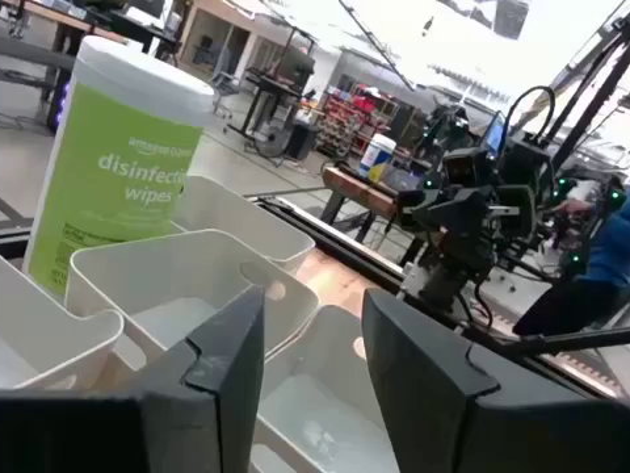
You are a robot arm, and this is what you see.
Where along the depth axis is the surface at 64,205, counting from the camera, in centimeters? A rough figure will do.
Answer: 31 cm.
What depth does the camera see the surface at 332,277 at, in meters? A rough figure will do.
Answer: 0.71 m.
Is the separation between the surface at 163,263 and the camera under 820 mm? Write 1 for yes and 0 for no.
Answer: 1
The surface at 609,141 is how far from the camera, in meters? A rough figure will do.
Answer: 4.04 m.
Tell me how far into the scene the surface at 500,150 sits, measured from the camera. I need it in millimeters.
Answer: 642 mm.
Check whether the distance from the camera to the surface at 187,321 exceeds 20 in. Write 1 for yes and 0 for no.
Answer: 0
